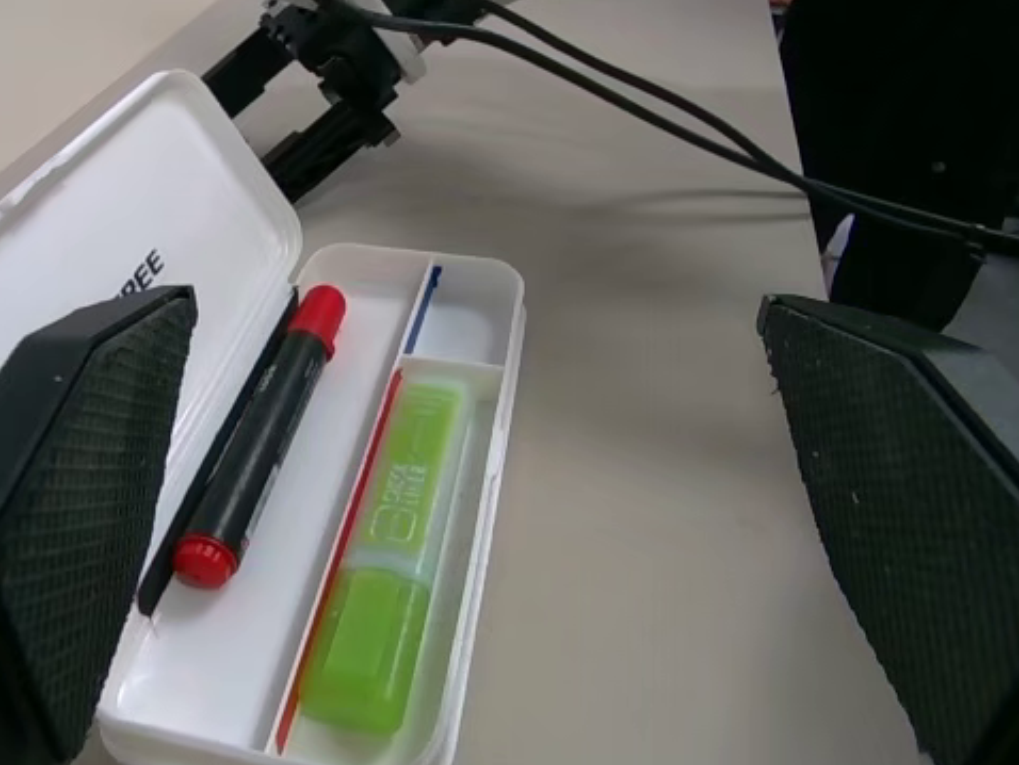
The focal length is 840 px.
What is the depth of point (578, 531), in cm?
24.7
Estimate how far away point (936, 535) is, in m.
0.069
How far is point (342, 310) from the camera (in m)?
0.308
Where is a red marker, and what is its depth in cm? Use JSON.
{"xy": [207, 552], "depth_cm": 22.1}
